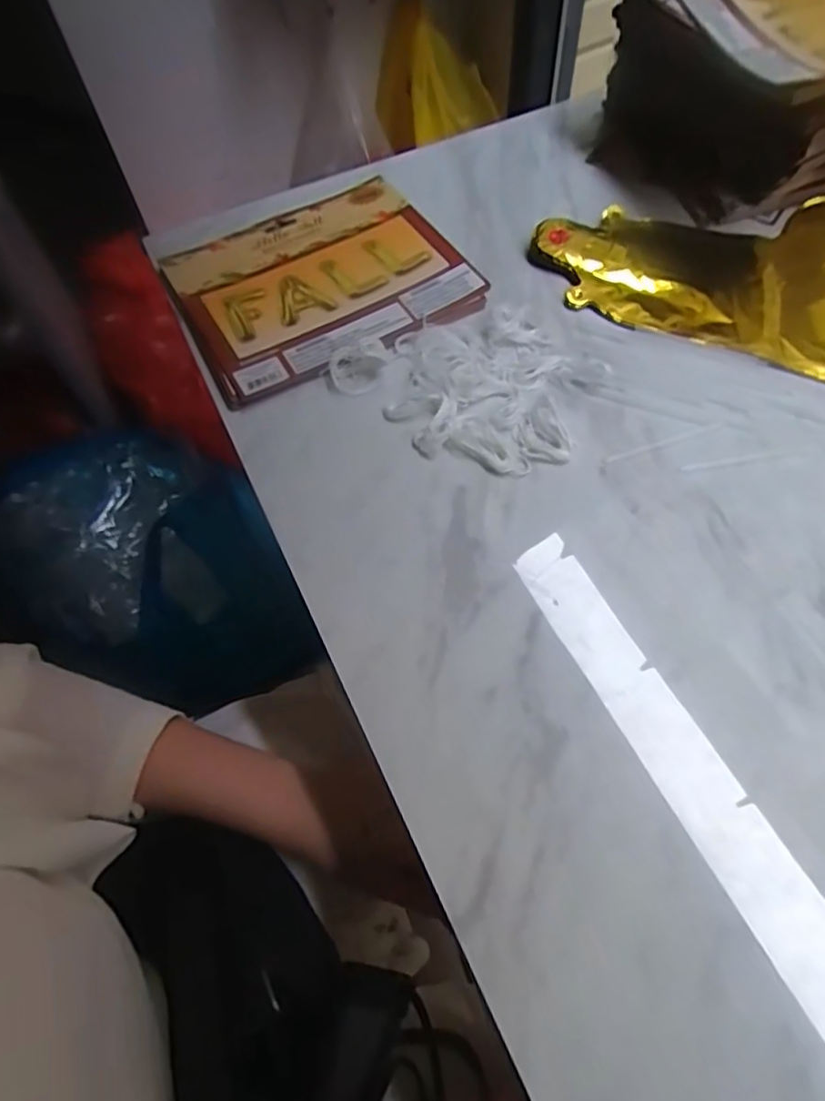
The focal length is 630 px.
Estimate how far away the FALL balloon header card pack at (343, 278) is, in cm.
46.5
